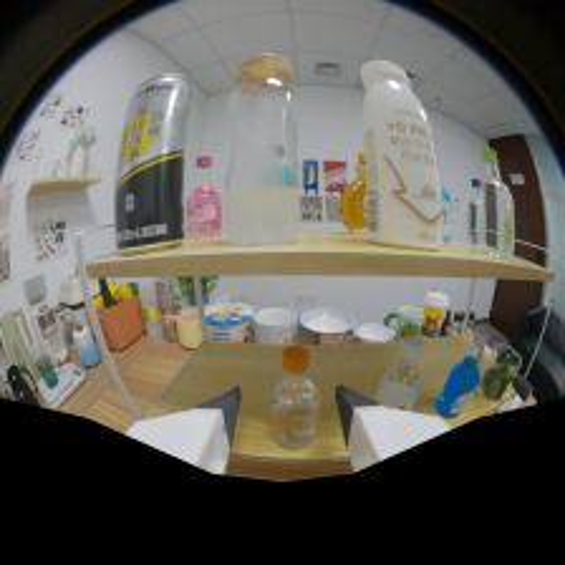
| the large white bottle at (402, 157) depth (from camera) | 94 mm |
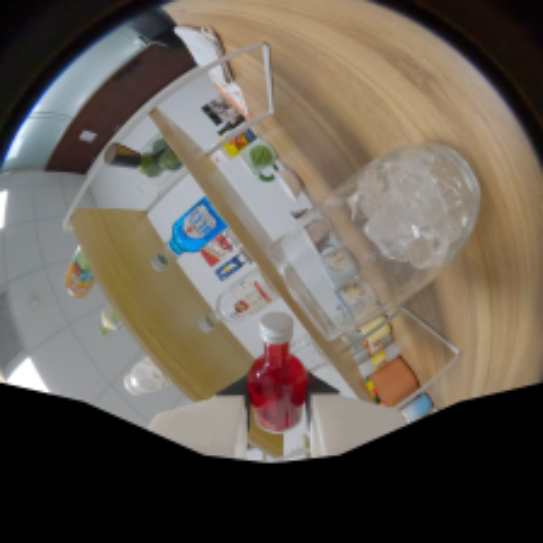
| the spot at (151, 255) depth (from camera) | 311 mm |
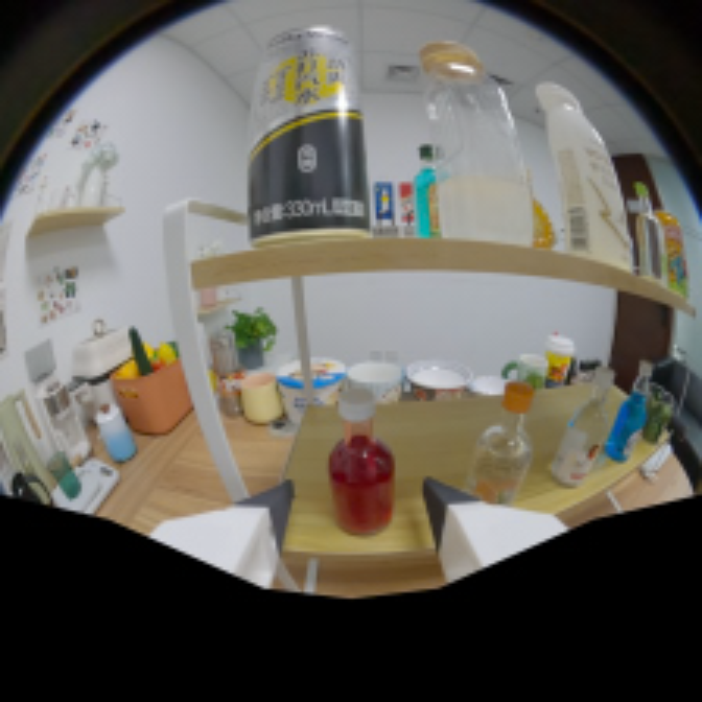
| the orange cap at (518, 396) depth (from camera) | 123 mm |
